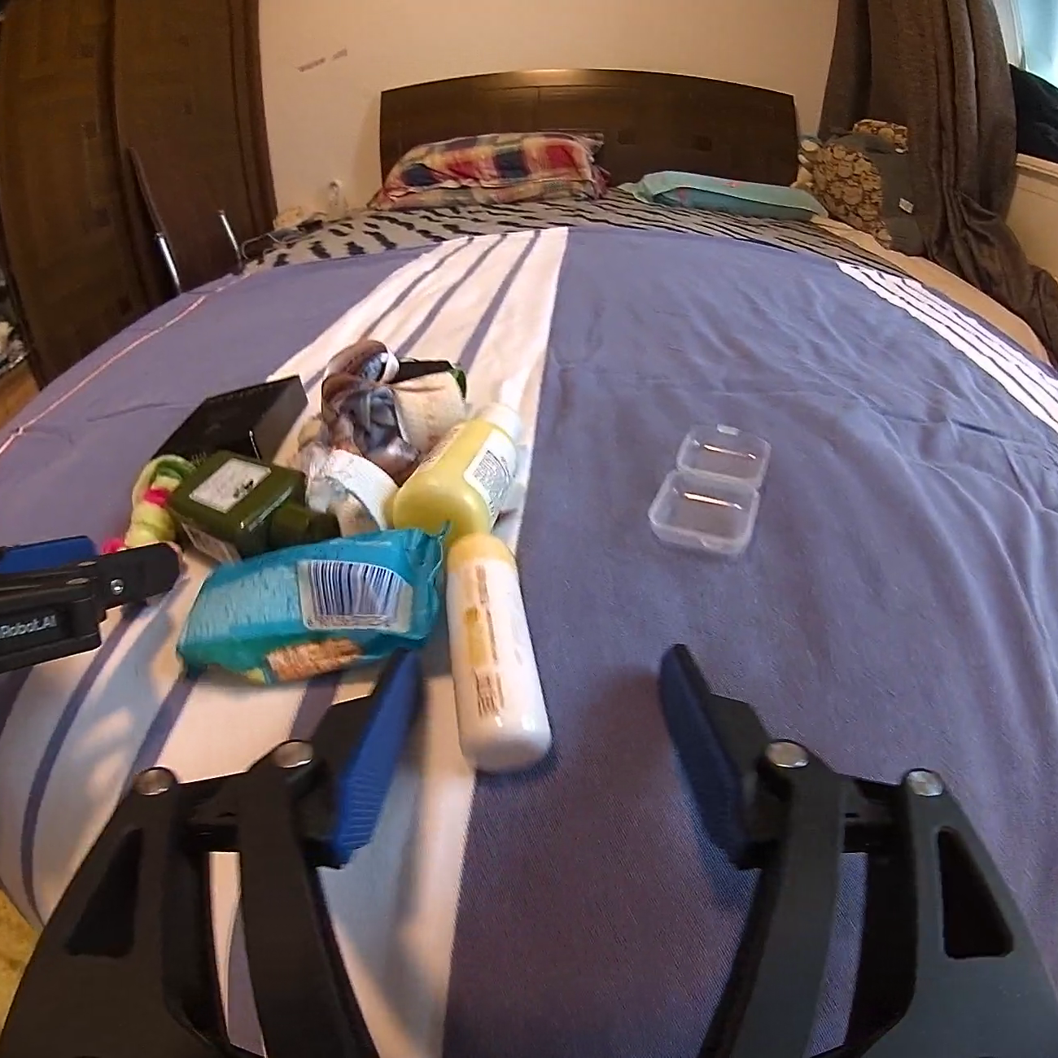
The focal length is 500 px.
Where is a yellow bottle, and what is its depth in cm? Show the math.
Position in the image: (464, 481)
Opposite edges: (433, 453), (501, 511)
Apparent span = sqrt((501 - 433)**2 + (511 - 453)**2) = 89 px
Real span ~ 2.9 cm
Depth = focal length * real span / apparent span = 500 * 2.9 / 89 = 16.3 cm
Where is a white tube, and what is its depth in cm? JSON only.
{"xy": [496, 652], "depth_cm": 10.9}
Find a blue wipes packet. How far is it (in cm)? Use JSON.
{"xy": [309, 603], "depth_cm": 12.4}
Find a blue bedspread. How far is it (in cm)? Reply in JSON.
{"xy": [863, 408], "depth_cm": 23.4}
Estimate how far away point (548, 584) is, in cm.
14.9
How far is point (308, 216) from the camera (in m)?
1.543
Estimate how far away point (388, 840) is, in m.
0.093
